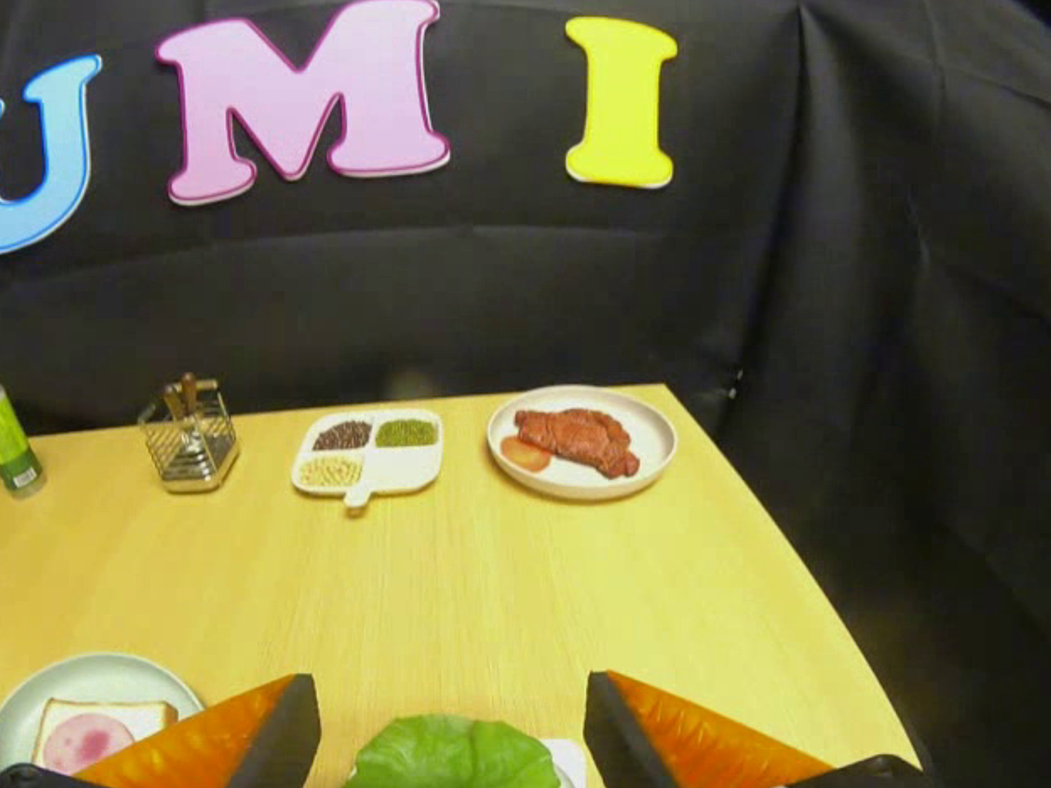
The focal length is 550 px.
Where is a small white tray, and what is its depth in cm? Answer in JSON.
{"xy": [398, 467], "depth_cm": 55.3}
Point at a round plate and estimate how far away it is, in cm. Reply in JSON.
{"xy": [570, 479], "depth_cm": 52.1}
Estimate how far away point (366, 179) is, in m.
0.595
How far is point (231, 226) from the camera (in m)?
0.605
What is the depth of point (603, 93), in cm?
55.1
